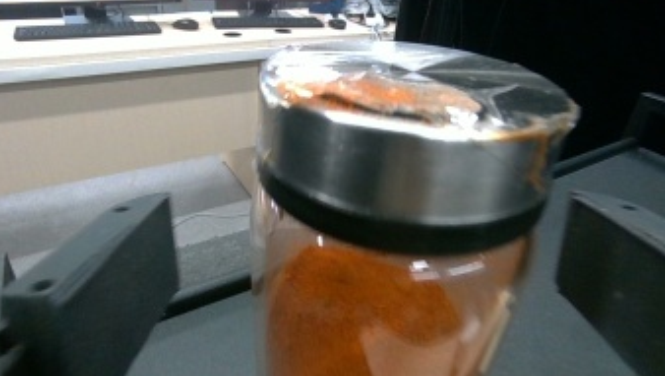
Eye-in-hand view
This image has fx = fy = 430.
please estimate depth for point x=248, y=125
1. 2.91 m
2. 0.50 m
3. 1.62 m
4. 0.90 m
3.

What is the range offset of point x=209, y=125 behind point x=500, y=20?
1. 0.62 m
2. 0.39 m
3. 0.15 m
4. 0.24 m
2.

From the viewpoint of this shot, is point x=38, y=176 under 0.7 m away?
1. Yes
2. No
2.

